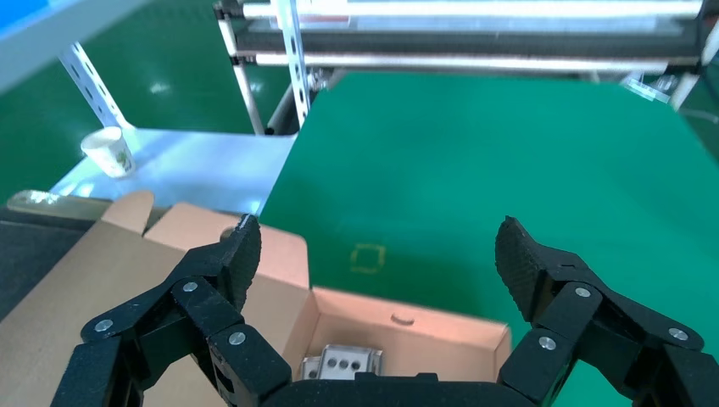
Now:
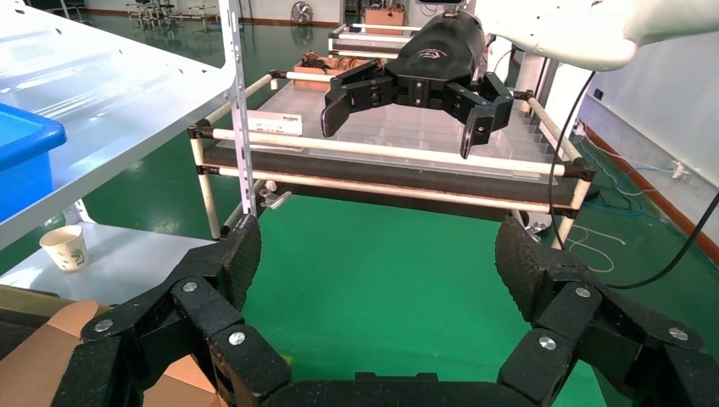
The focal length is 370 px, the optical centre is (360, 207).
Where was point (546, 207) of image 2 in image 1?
[662, 65]
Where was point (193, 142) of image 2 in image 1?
[222, 24]
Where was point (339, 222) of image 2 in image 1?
[412, 95]
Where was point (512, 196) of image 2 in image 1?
[618, 52]
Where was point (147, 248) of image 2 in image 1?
[193, 150]
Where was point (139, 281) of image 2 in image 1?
[192, 182]
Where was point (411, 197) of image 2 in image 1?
[485, 68]
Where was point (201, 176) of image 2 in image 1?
[236, 68]
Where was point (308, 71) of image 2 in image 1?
out of view
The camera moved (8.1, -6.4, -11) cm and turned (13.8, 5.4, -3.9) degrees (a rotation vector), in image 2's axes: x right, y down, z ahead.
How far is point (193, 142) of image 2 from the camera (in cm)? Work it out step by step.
Same point in image 1: (222, 24)
Lens distortion: small
With the camera's turn undone = (222, 24) rotated by (-13.8, -5.4, 3.9) degrees = (204, 111)
Parallax in y = 111 - 142 = -31 px
Pixels from centre = 111 - 207 = -96 px
Depth = (focal length * move down - pixels from centre * move ahead) / parallax = (370 * (-6.4) - (-96) * (-11)) / (-31) = (-2368 - 1056) / (-31) = -3424 / (-31) = 110.5 cm
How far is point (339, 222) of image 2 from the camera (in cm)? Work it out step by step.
Same point in image 1: (412, 95)
Lens distortion: small
With the camera's turn undone = (412, 95) rotated by (-13.8, -5.4, 3.9) degrees = (379, 190)
Parallax in x = 379 - 339 = 40 px
Pixels from centre = 379 - 360 = 19 px
Depth = (focal length * move right - pixels from centre * move ahead) / parallax = (370 * 8.1 - 19 * (-11)) / 40 = (2997 - (-209)) / 40 = 3206 / 40 = 80.2 cm
